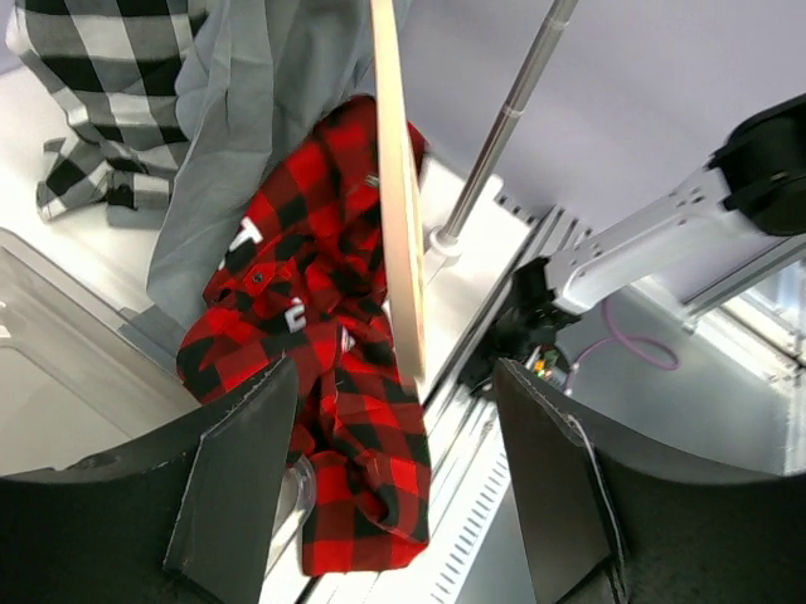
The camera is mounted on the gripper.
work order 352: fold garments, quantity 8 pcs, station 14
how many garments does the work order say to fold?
8 pcs

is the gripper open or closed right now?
it's open, with a gap between the two fingers.

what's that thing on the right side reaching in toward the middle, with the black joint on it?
it looks like part of another robot arm.

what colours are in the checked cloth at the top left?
black and white

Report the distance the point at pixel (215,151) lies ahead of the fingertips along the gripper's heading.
0.318 m

